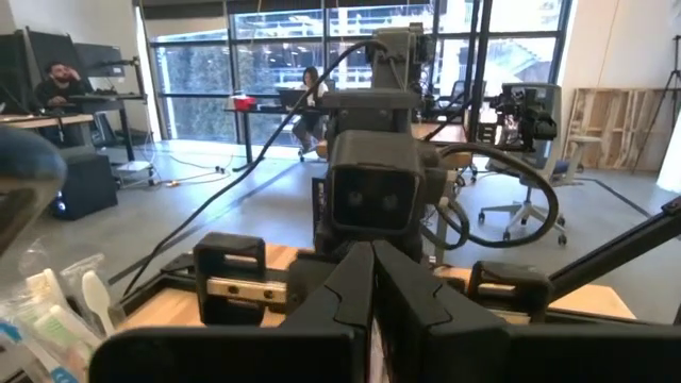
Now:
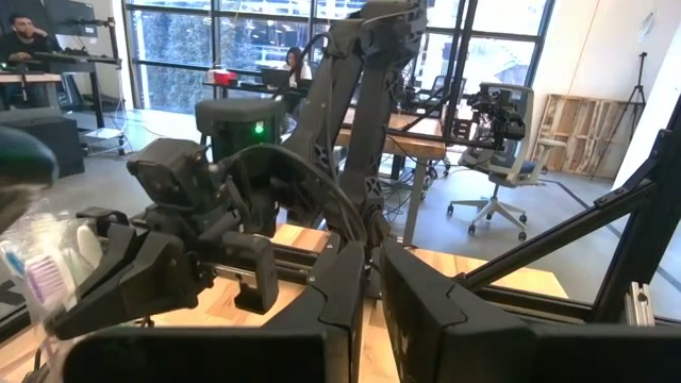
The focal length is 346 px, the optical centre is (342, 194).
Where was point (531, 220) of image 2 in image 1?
[570, 222]
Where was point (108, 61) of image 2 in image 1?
[135, 97]
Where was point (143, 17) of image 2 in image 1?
[167, 53]
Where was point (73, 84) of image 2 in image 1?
[106, 122]
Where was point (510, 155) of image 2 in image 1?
[540, 156]
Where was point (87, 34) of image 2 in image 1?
[115, 74]
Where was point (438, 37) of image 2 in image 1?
[453, 43]
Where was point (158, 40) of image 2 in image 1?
[181, 73]
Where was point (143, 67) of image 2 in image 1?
[168, 100]
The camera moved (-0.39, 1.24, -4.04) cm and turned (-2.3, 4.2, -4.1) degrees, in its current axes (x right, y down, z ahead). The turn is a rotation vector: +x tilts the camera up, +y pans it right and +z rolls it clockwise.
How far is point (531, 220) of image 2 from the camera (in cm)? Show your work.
Match in image 1: (570, 222)
Lens distortion: small
With the camera's turn undone = (570, 222) rotated by (2.3, -4.2, 4.1) degrees = (533, 222)
Disparity in x = 533 - 531 = 2 px, too small to triangulate
Depth ≈ 296.7 cm
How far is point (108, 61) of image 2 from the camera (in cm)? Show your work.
Match in image 1: (135, 97)
Lens distortion: small
With the camera's turn undone = (135, 97) rotated by (2.3, -4.2, 4.1) degrees = (104, 60)
Disparity in x = 104 - 108 = -4 px, too small to triangulate
Depth ≈ 349.0 cm
